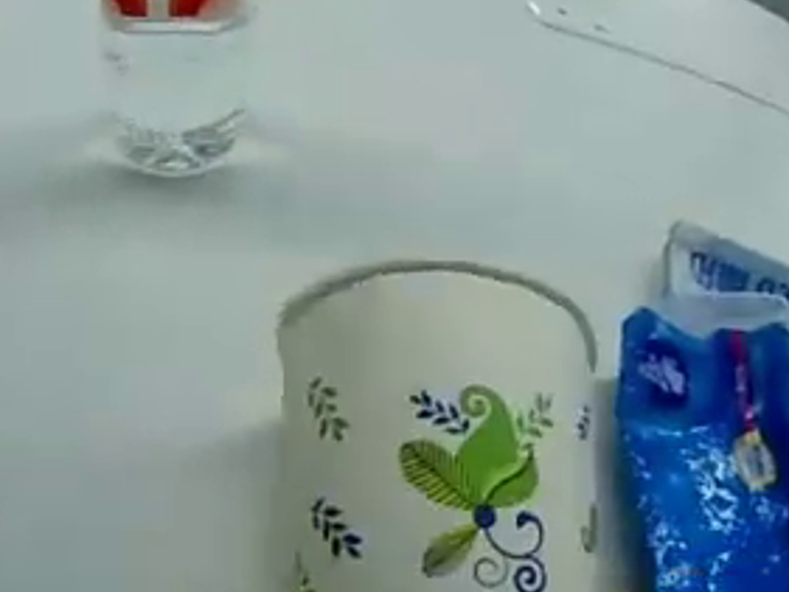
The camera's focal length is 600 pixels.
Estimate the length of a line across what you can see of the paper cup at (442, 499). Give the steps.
True size ≈ 5.6 cm
Edges: (281, 502), (593, 497)
Apparent size = √((593 − 281)² + (502 − 497)²) = 312 px
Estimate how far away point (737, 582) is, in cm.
14.0
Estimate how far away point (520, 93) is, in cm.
30.6
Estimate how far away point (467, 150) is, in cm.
25.5
